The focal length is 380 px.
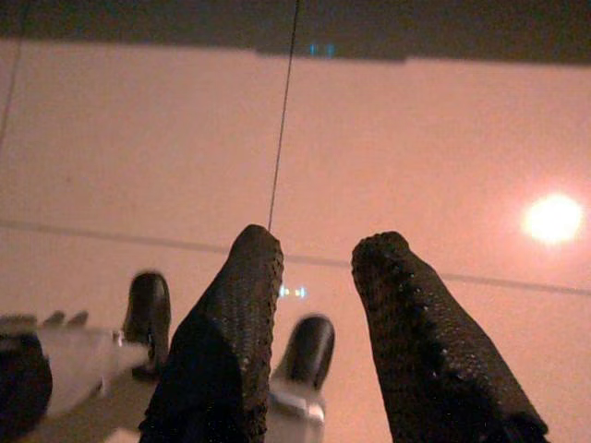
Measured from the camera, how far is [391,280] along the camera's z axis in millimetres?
80

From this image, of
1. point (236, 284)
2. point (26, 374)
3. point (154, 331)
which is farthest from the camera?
point (154, 331)

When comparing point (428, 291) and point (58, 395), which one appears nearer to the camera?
point (428, 291)

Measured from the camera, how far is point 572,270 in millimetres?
615

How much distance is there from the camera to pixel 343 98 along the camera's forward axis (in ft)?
2.264

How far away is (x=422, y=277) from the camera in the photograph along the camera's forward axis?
0.075m

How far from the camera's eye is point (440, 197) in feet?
2.142

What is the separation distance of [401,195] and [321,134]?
0.593ft

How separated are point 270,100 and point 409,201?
319mm

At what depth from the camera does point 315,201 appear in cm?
67.4

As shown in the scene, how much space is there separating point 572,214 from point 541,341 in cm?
21.8

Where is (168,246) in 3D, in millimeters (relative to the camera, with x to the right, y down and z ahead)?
(-235, 55, 692)

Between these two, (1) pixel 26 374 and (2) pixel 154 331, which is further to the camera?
(2) pixel 154 331

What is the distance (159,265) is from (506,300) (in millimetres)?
610

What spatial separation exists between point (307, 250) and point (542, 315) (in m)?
0.402

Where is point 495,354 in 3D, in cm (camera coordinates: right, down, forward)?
(3.3, 2.3, 6.1)

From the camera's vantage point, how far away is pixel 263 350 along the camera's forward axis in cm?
6.5

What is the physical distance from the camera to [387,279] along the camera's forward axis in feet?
0.269

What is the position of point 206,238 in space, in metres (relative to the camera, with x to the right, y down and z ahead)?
(-0.164, 0.040, 0.687)

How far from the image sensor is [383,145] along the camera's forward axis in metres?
0.672

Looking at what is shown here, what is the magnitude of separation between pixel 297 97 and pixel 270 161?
13.2 centimetres

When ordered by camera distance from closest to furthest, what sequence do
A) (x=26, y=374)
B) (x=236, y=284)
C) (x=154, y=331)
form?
(x=236, y=284) < (x=26, y=374) < (x=154, y=331)

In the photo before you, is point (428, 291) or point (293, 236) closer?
point (428, 291)
